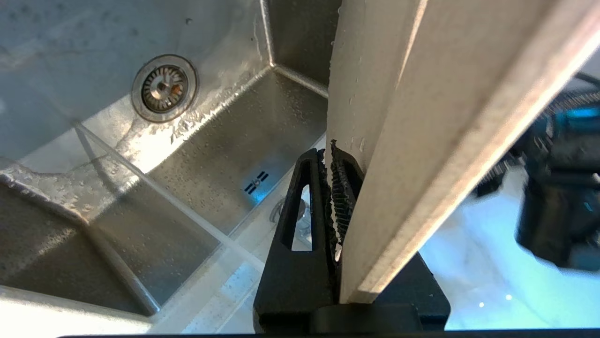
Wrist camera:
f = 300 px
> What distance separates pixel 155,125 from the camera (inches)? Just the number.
20.4
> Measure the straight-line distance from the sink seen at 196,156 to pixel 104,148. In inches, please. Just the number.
5.9
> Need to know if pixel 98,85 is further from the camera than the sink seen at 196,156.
No.
